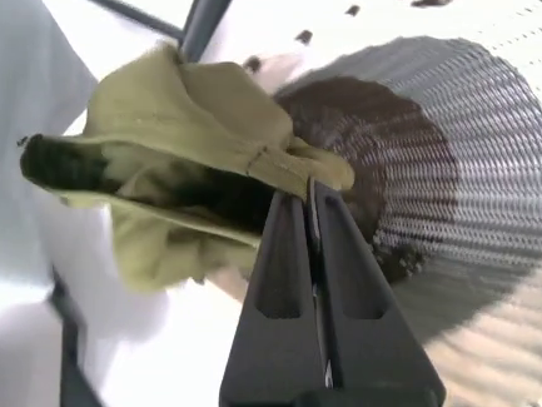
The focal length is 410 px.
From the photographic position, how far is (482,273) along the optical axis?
51.3 cm

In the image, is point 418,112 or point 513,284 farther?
point 418,112

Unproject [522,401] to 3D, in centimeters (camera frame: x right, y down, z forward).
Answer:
(18.1, 14.3, 28.8)

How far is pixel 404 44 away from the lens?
1.333 ft

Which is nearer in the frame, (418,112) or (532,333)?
(532,333)

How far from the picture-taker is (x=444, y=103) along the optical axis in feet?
1.759

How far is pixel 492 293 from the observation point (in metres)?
0.466

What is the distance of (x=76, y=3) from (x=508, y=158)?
2.111 ft

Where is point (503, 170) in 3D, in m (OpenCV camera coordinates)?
(0.320, -0.045, 0.554)

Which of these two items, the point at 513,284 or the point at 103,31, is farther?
the point at 103,31

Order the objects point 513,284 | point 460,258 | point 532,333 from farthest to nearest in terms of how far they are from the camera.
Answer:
point 460,258 → point 513,284 → point 532,333

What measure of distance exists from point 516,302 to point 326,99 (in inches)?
15.07

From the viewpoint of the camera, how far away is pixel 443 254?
0.596m

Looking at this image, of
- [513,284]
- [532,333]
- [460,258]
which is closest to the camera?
[532,333]

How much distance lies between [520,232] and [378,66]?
0.928 feet

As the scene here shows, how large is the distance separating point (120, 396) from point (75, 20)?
567 millimetres

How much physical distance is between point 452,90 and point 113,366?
2.031 ft

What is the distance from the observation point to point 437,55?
0.439m

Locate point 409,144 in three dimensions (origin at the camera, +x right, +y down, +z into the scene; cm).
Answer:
(21.9, -9.3, 63.8)

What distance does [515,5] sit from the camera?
13.08 inches

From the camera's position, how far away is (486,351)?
0.372m

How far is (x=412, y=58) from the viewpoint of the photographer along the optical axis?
0.448 metres

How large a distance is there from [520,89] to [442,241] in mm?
249
